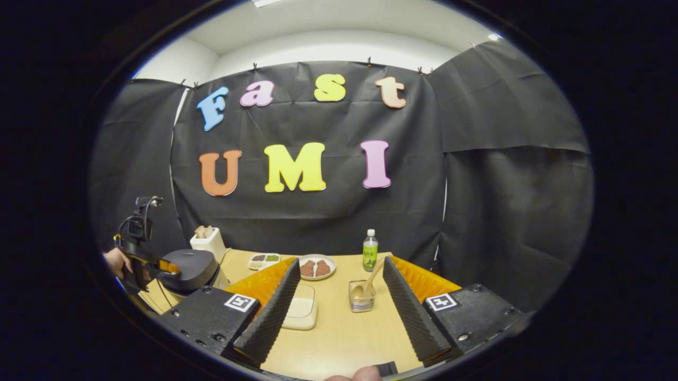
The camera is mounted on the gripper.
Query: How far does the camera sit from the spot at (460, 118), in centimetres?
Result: 75 cm
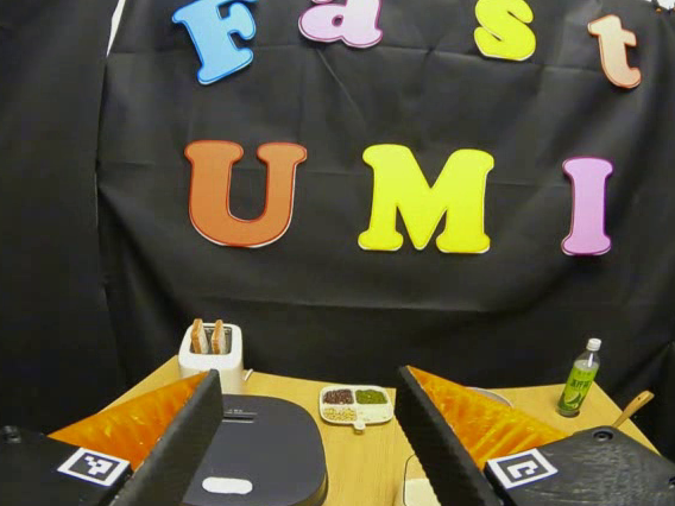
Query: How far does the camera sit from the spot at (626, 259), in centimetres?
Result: 79 cm
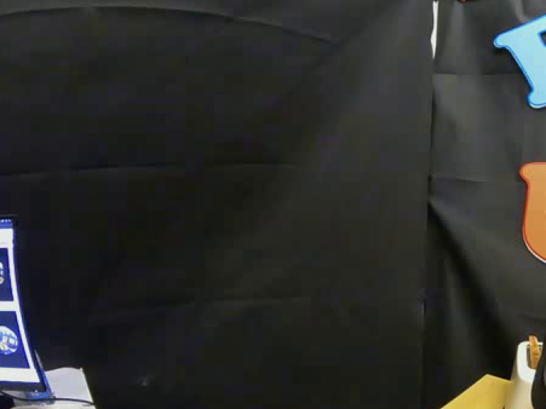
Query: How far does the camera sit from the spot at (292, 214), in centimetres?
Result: 92 cm
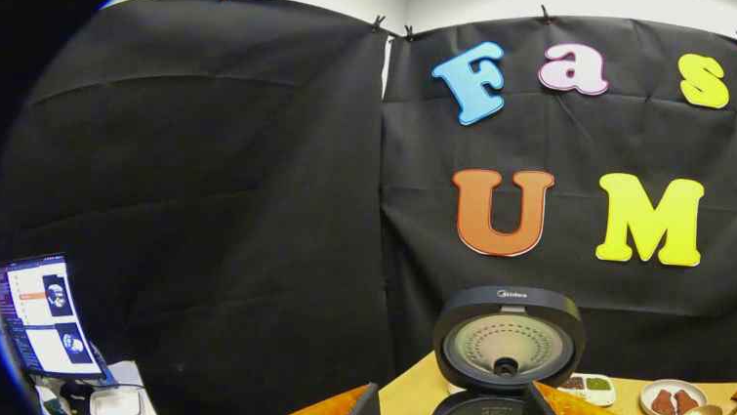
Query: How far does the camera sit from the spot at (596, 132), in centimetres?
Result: 75 cm
